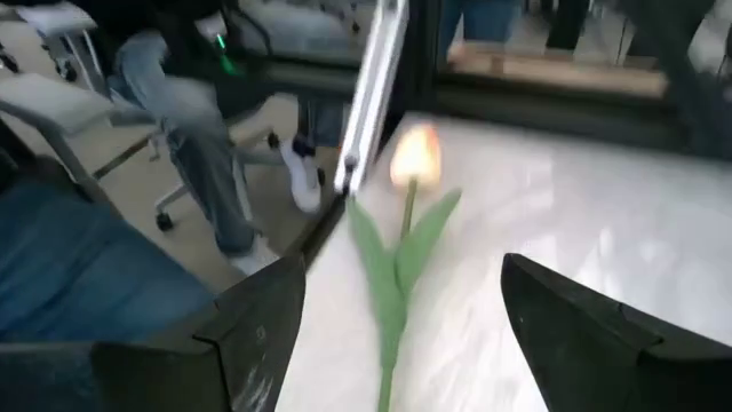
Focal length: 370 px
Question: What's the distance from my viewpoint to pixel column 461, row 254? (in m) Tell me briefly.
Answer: Approximately 0.204 metres.

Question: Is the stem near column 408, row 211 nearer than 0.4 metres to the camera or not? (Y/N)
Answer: Y.

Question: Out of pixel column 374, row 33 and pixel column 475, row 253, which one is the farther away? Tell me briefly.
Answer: pixel column 374, row 33

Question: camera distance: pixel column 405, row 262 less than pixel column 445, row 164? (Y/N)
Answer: Y.

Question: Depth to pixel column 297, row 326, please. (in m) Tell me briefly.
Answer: 0.098 metres from the camera.

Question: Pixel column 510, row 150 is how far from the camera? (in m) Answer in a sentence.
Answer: That's 0.268 metres.

